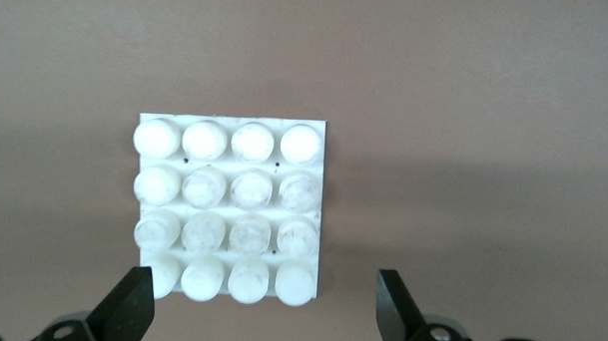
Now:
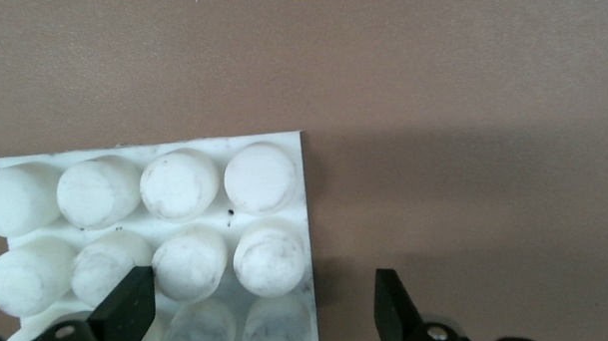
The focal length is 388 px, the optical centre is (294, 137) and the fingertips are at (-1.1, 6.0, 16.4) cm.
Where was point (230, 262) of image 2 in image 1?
[274, 193]
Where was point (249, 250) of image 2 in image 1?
[289, 185]
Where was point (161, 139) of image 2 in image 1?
[241, 114]
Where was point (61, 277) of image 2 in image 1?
[175, 187]
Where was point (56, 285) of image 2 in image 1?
[173, 191]
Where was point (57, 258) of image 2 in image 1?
[174, 176]
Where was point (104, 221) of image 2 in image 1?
[208, 157]
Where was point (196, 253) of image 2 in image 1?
[259, 182]
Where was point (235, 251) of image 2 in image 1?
[279, 185]
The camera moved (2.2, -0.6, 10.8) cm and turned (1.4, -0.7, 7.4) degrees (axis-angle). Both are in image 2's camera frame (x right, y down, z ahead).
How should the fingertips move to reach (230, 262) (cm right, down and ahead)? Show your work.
In image 1: (274, 193)
Lens distortion: small
Without the rotation = (274, 193) rotated by (-1.4, 0.7, -7.4) degrees = (287, 204)
Parallax in y = 204 − 262 = -58 px
Pixels from centre = 204 − 137 = 67 px
Depth = (focal length × move down − pixels from centre × move ahead) / parallax = (388 × (-0.6) − 67 × 10.8) / (-58) = (-232.8 − 723.6) / (-58) = -956.4 / (-58) = 16.5 cm
Right of the camera = (x − centre x) × depth / focal length = (230 − 294) × 16.5 / 388 = -2.7 cm
Down from the camera = (y − centre y) × depth / focal length = (262 − 137) × 16.5 / 388 = 5.3 cm
Offset = (right, down, depth) − fingertips = (-2.7, 5.3, 16.5) − (-1.1, 6.0, 16.4) = (-1.6, -0.7, 0.1) cm
Is that point where the fingertips would close? yes
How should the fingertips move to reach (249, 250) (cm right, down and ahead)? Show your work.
In image 1: (289, 185)
Lens distortion: small
Without the rotation = (289, 185) rotated by (-1.4, 0.7, -7.4) degrees = (301, 195)
Parallax in y = 195 − 250 = -55 px
Pixels from centre = 195 − 137 = 58 px
Depth = (focal length × move down − pixels from centre × move ahead) / parallax = (388 × (-0.6) − 58 × 10.8) / (-55) = (-232.8 − 626.4) / (-55) = -859.2 / (-55) = 15.6 cm
Right of the camera = (x − centre x) × depth / focal length = (249 − 294) × 15.6 / 388 = -1.8 cm
Down from the camera = (y − centre y) × depth / focal length = (250 − 137) × 15.6 / 388 = 4.5 cm
Offset = (right, down, depth) − fingertips = (-1.8, 4.5, 15.6) − (-1.1, 6.0, 16.4) = (-0.7, -1.5, -0.8) cm
Is that point where the fingertips would close? maybe
